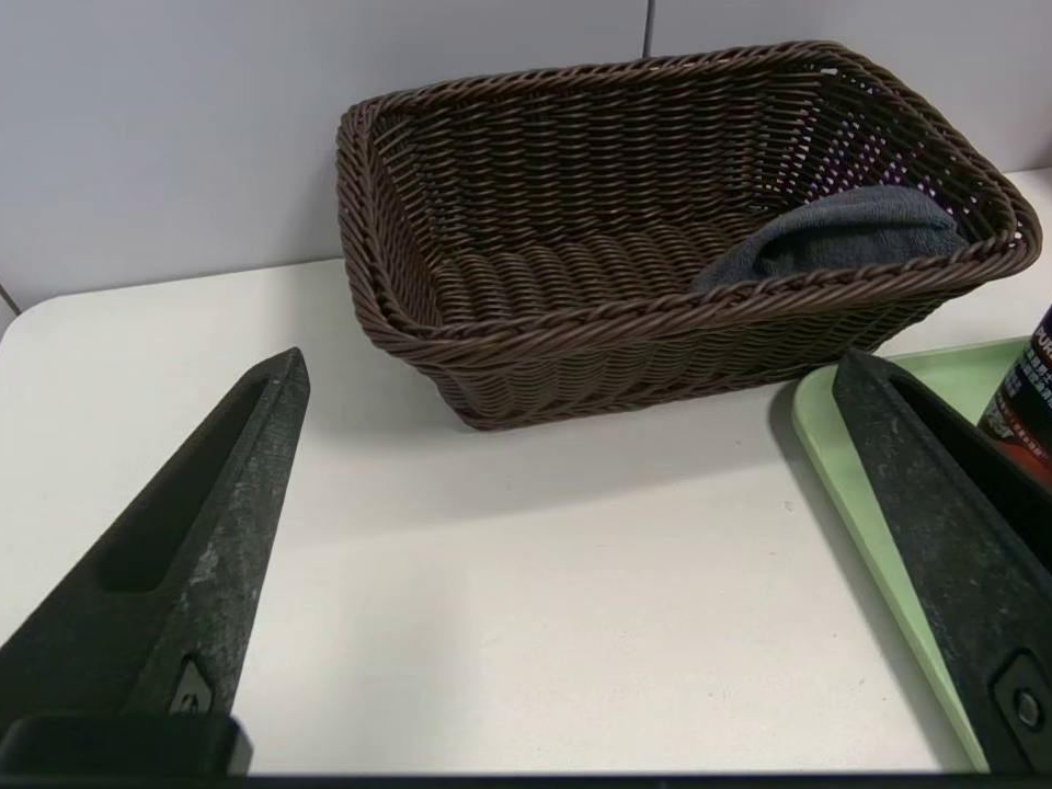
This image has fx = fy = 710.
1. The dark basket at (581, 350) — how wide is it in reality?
Roughly 19.2 centimeters
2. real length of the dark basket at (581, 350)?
Roughly 29.8 centimeters
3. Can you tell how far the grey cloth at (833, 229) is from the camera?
Roughly 32.0 centimeters
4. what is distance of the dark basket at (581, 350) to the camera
Roughly 27.4 centimeters
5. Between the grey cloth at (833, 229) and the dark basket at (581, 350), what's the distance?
Roughly 14.1 centimeters
